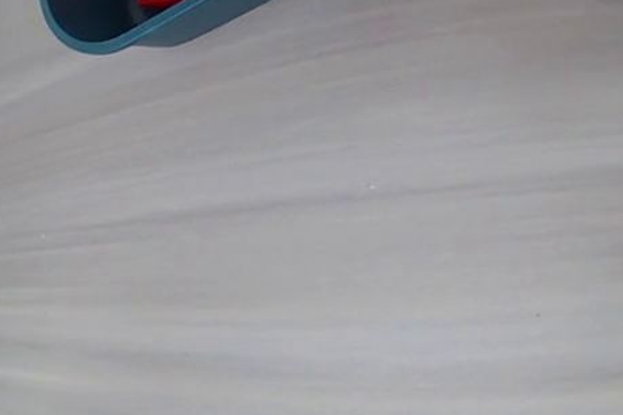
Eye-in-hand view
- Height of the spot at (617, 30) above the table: 0.0 inches.
